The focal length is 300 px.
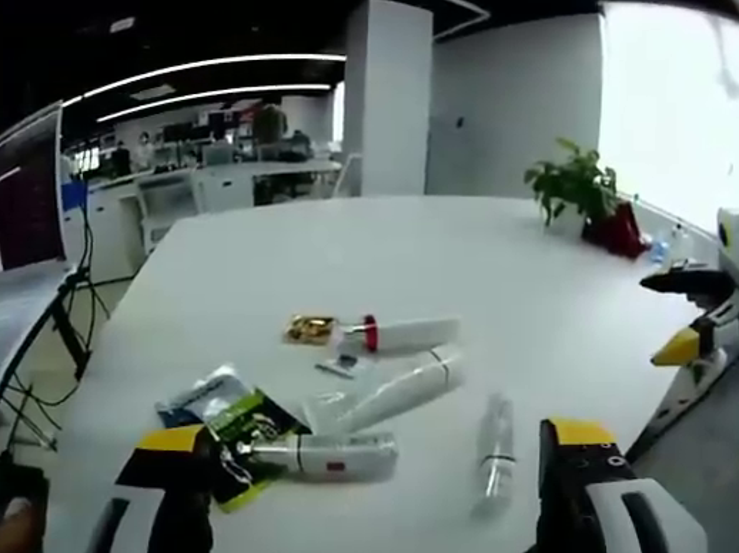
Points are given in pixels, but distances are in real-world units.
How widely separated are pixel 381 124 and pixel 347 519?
3.048 metres

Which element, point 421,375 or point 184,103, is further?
point 184,103

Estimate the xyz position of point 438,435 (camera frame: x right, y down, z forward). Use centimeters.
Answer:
(6.8, 15.7, 26.5)

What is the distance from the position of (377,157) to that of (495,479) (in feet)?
9.844

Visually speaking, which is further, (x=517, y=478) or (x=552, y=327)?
(x=552, y=327)

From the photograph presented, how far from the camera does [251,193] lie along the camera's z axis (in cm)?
219.8

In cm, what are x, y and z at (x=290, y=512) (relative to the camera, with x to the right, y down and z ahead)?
(-6.6, 19.2, 18.6)

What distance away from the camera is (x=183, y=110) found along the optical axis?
389.9 centimetres

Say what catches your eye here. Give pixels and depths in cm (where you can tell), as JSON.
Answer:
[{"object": "counter", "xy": [383, 252], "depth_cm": 68.9}, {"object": "green sachet", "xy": [243, 416], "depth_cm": 27.0}, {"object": "tubes", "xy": [383, 396], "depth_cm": 30.9}, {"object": "clear bottle", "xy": [492, 448]}]

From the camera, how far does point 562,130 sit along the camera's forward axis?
6.800 feet

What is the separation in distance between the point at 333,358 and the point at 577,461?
0.327 metres

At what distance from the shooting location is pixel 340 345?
390 mm

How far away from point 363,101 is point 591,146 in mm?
2128

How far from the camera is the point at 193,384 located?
30.4 centimetres

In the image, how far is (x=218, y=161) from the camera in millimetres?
3589

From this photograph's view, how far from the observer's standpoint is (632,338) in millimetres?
389

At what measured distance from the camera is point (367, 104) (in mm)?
2575

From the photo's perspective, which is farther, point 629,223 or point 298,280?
point 629,223
